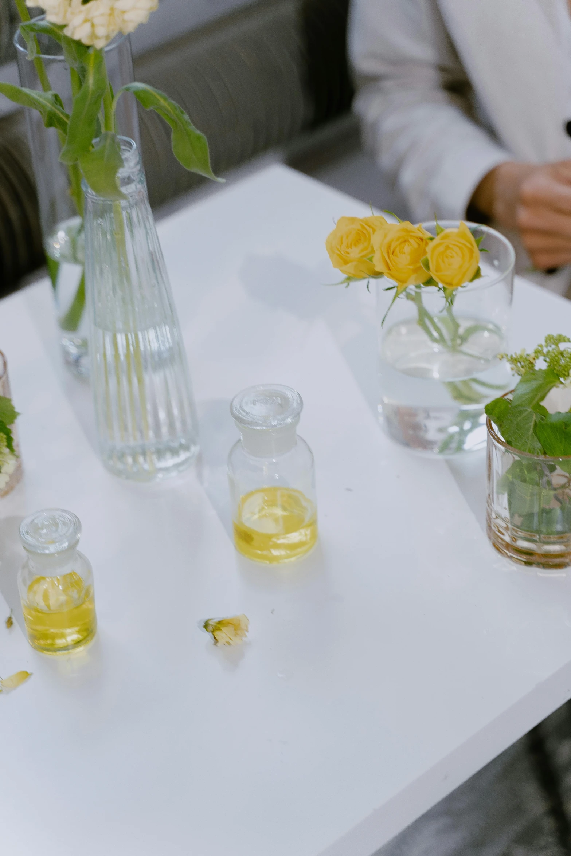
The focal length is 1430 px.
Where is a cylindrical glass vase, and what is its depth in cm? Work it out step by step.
Pixel: (67, 185)
Edge pixels: (42, 15), (67, 365)
Apparent size = sqrt((67 - 42)^2 + (365 - 15)^2) = 351 px
True size ≈ 25.4 cm
Depth = focal length * true size / apparent size = 1430 * 25.4 / 351 = 103.5 cm
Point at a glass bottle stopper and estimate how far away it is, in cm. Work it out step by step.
Pixel: (267, 419)
Edge pixels: (265, 457), (269, 383)
Apparent size = sqrt((269 - 265)^2 + (457 - 383)^2) = 74 px
True size ≈ 4.6 cm
Depth = focal length * true size / apparent size = 1430 * 4.6 / 74 = 88.9 cm
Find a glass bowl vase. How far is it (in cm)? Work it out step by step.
Pixel: (445, 353)
Edge pixels: (418, 452), (483, 226)
Apparent size = sqrt((483 - 418)^2 + (452 - 226)^2) = 235 px
True size ≈ 16.2 cm
Depth = focal length * true size / apparent size = 1430 * 16.2 / 235 = 98.6 cm
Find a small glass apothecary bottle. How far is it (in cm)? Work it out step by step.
Pixel: (270, 476)
Edge pixels: (265, 385), (277, 561)
Apparent size = sqrt((277 - 265)^2 + (561 - 385)^2) = 176 px
True size ≈ 11.5 cm
Depth = focal length * true size / apparent size = 1430 * 11.5 / 176 = 93.4 cm
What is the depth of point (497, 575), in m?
0.912
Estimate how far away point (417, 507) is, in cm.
96.4
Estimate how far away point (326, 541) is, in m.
0.946
